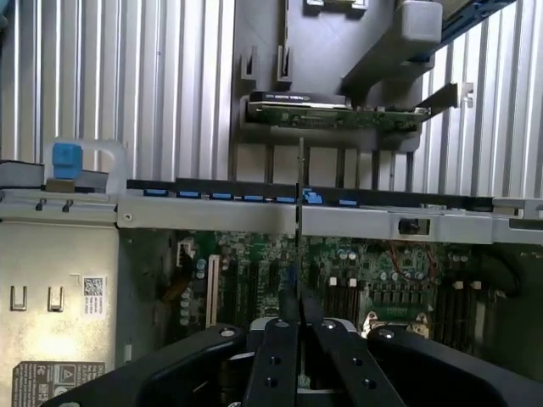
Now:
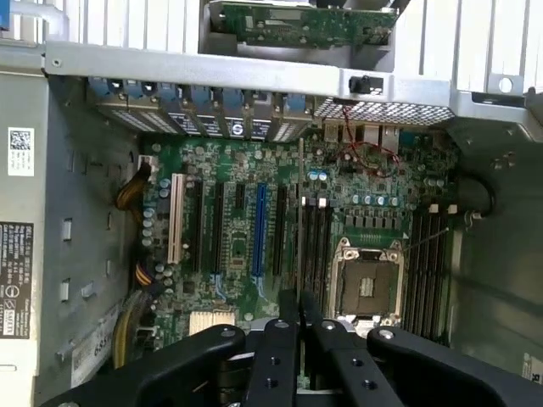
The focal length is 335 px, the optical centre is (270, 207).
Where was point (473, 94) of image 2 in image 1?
[511, 221]
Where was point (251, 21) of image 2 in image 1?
[287, 116]
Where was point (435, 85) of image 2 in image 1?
[479, 222]
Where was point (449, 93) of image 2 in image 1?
[491, 227]
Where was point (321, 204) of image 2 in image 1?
[351, 285]
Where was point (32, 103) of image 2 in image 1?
[103, 251]
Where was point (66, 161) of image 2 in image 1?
[128, 290]
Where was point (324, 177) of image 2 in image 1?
[354, 256]
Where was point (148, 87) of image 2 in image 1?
hidden
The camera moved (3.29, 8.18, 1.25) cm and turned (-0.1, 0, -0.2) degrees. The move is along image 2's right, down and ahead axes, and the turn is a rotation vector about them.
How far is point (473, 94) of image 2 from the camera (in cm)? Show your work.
Match in image 1: (511, 221)
Lens distortion: small
Without the rotation = (511, 221) rotated by (0.1, 0, 0.2) degrees = (511, 221)
Parallax in y = 221 − 94 = 127 px
Pixels from centre = 221 − 207 = 14 px
Depth = (focal length × move down − pixels from centre × move ahead) / parallax = (335 × 8.18 − 14 × 1.25) / 127 = (2740.3 − 17.5) / 127 = 2722.8 / 127 = 21.4 cm
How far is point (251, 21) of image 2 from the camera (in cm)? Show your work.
Match in image 1: (287, 116)
Lens distortion: small
Without the rotation = (287, 116) rotated by (0.1, 0, 0.2) degrees = (287, 115)
Parallax in y = 115 − 21 = 94 px
Pixels from centre = 115 − 207 = -92 px
Depth = (focal length × move down − pixels from centre × move ahead) / parallax = (335 × 8.18 − (-92) × 1.25) / 94 = (2740.3 − (-115)) / 94 = 2855.3 / 94 = 30.4 cm
